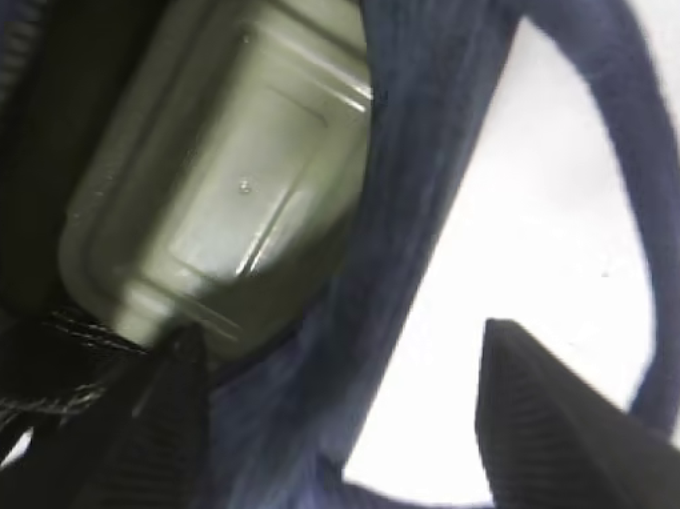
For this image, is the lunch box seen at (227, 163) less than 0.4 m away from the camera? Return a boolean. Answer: true
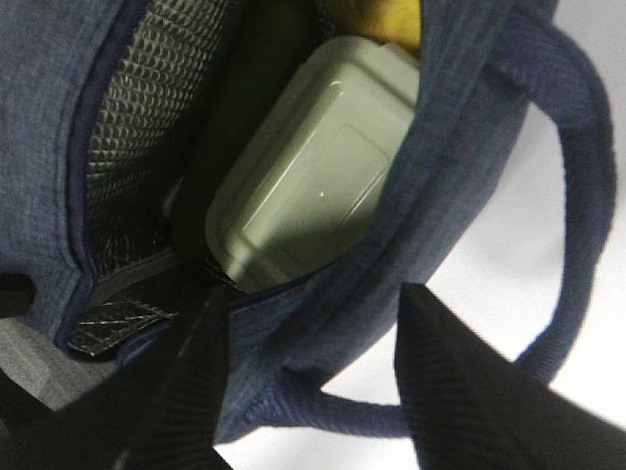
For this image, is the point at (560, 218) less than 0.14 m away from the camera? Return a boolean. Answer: false
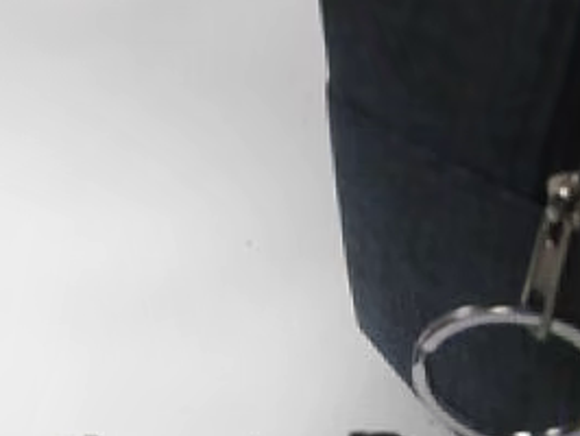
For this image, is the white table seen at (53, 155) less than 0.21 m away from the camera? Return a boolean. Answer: false
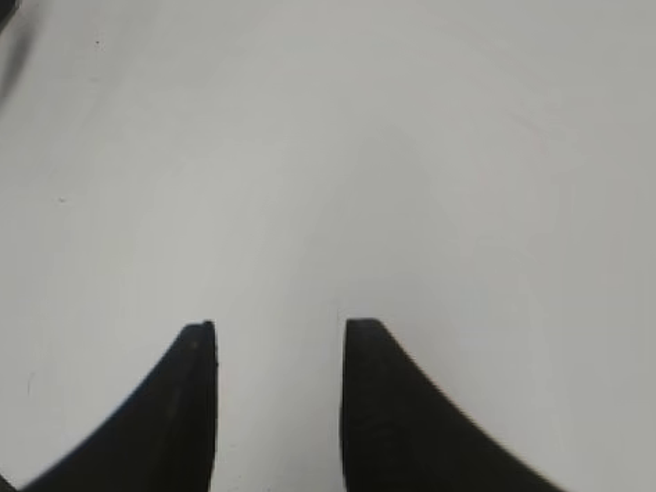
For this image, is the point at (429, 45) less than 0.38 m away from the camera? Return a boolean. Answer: false
